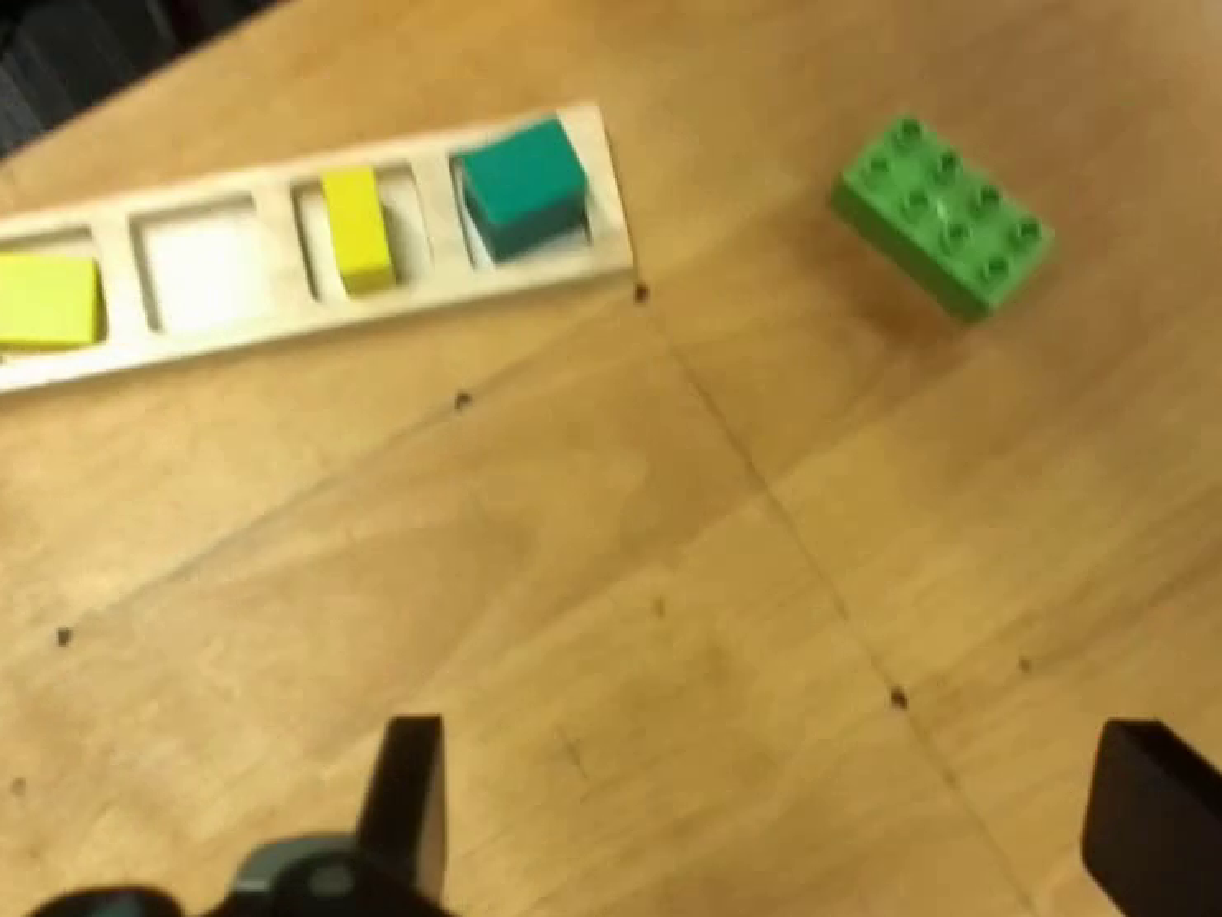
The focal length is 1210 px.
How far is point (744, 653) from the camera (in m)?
0.38
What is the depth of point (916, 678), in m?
0.38
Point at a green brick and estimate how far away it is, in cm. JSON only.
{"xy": [944, 215], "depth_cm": 37.6}
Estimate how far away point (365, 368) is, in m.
0.39
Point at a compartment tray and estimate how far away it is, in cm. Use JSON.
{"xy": [116, 279], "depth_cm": 37.2}
